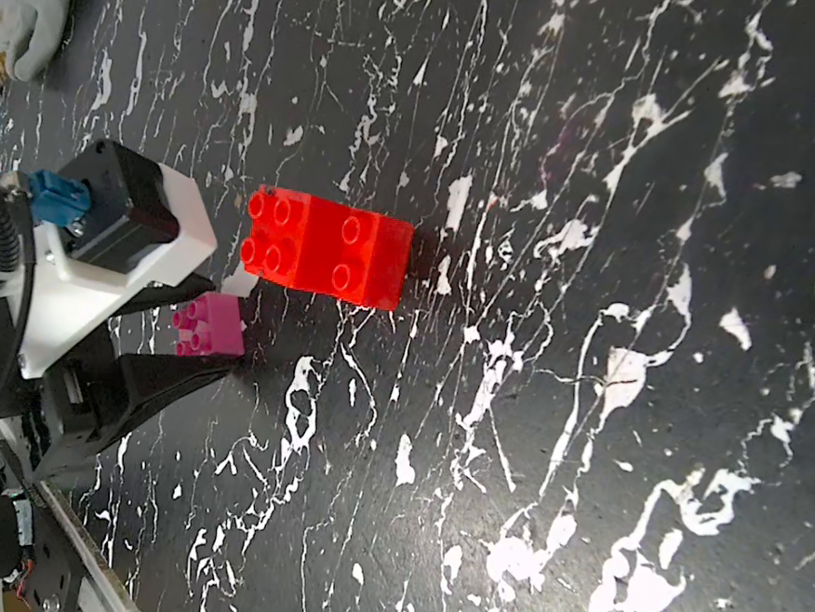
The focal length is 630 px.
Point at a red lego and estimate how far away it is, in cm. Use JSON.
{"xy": [334, 250], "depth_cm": 22.9}
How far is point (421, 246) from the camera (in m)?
0.26
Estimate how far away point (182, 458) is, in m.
0.37
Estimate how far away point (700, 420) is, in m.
0.19
